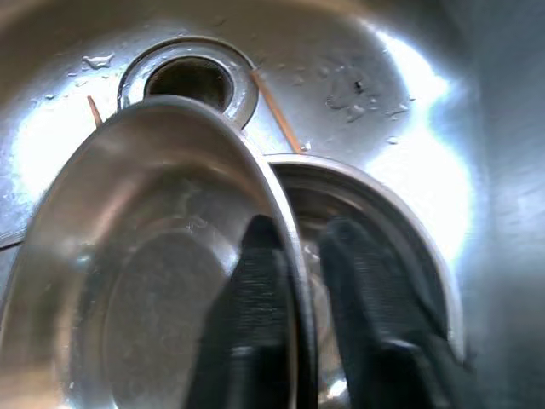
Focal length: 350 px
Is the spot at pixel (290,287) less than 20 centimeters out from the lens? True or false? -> true
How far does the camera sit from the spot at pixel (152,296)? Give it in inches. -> 6.3 inches
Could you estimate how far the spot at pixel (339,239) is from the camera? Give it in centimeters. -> 8.4 centimeters
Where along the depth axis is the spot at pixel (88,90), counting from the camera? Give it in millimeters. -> 267 millimeters
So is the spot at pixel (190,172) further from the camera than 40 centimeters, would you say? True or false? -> false
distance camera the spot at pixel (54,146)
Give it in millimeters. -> 248 millimeters
